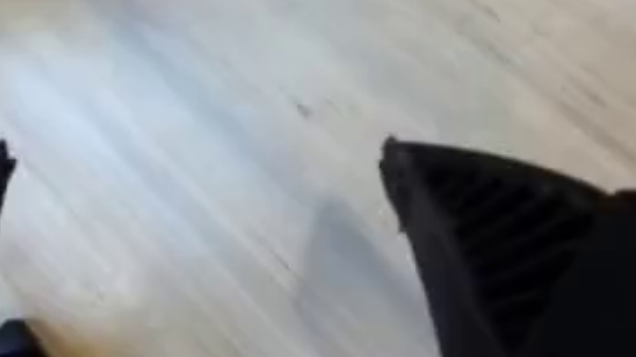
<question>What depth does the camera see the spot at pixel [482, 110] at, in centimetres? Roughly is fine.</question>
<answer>Looks like 39 cm.</answer>
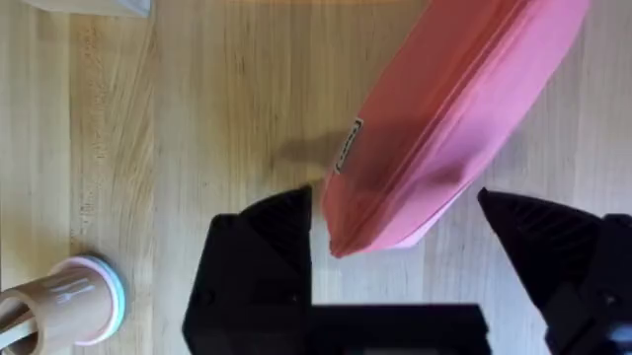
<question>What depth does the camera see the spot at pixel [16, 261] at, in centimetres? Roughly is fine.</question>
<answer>Looks like 36 cm.</answer>
